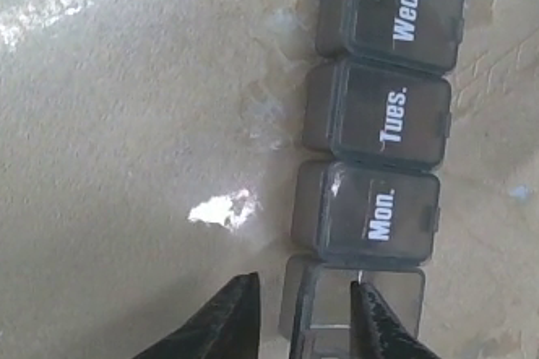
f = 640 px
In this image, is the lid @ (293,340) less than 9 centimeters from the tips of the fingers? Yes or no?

Yes

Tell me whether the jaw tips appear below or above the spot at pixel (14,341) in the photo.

Above

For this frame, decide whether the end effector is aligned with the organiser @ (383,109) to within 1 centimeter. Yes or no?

No

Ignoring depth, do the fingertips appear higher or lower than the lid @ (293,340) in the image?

Higher

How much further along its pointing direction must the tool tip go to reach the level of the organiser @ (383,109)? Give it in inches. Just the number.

2.1

